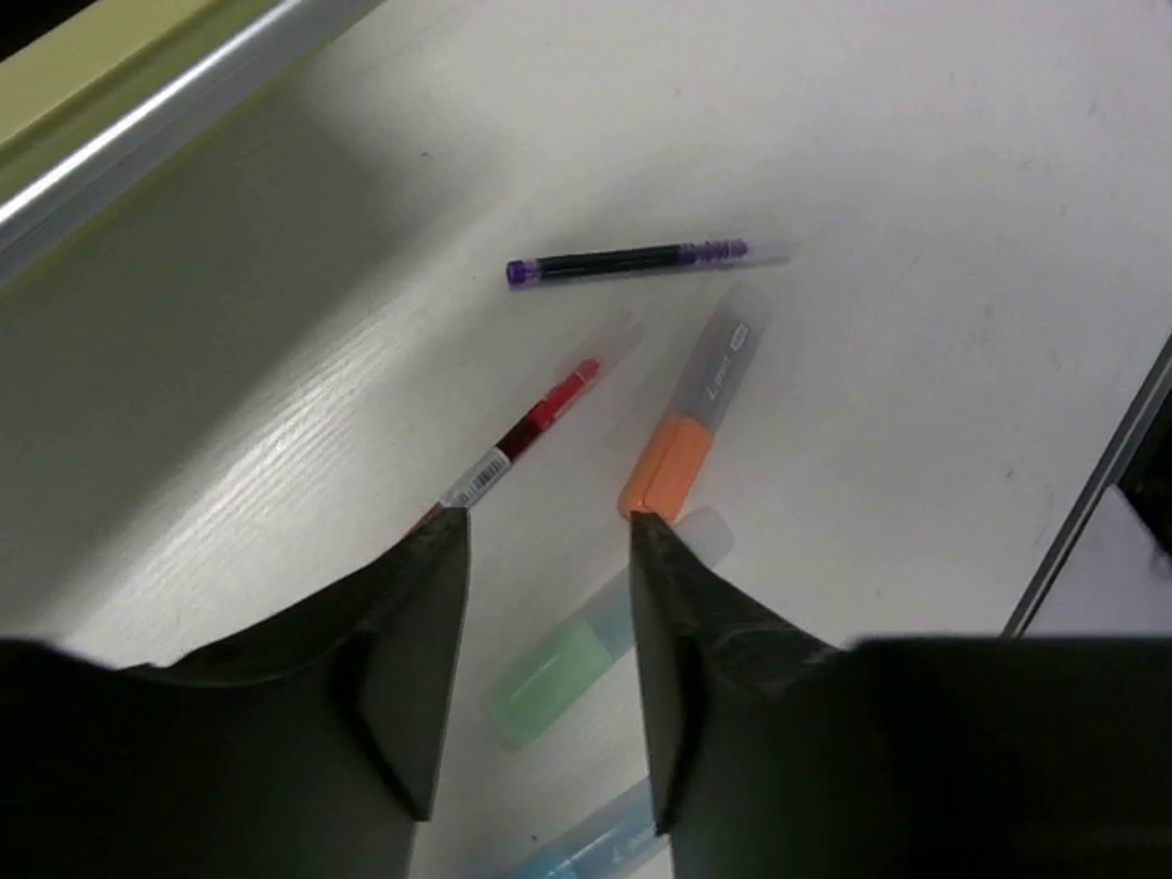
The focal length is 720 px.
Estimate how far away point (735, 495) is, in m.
0.31
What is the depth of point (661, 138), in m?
0.33
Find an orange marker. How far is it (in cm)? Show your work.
Position in the image: (672, 456)
Endpoints: (674, 395), (722, 418)
Size in pixels = √((722 − 674)² + (418 − 395)²) = 53 px
True size ≈ 2.2 cm
Distance = focal length × true size ÷ size in pixels = 720 × 2.2 ÷ 53 = 29.9 cm
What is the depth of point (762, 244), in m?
0.34
